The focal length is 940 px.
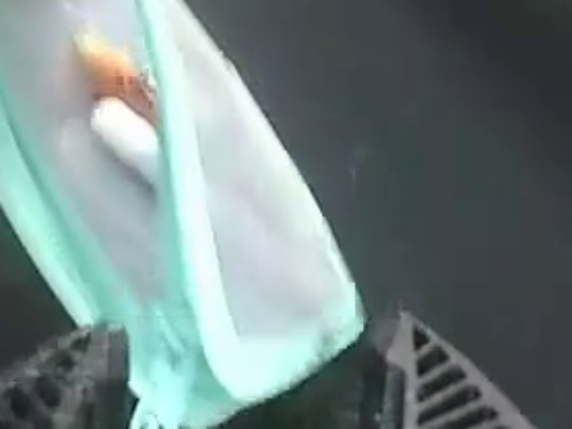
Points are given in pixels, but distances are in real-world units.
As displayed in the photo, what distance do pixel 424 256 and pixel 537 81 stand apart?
0.431ft

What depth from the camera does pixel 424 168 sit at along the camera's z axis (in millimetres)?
415

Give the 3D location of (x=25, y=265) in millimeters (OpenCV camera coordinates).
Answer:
(-90, 18, 318)

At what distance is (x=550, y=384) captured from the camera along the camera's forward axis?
0.390 metres

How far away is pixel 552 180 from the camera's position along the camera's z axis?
17.46 inches

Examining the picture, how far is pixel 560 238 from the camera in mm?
429

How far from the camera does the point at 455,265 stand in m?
0.398

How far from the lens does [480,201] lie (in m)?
0.420

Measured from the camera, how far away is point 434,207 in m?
0.407

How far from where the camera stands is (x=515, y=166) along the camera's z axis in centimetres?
43.8

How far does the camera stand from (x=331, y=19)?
1.419ft

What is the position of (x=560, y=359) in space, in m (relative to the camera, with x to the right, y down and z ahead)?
(0.112, 0.060, 0.398)

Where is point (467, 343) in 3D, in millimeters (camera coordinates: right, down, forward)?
(72, 51, 382)

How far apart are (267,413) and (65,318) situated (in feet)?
0.257

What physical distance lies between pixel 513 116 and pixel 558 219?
2.14 inches
